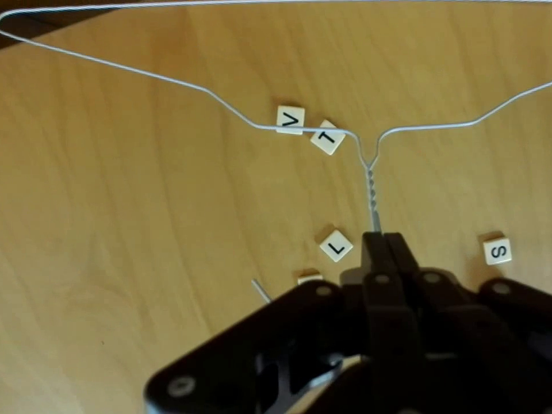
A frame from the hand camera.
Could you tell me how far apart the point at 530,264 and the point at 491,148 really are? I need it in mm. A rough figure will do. 97
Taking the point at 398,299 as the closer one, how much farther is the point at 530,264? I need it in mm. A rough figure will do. 202
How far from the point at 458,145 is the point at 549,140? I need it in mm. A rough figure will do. 67
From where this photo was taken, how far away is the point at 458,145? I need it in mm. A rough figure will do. 301
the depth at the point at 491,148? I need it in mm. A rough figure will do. 300
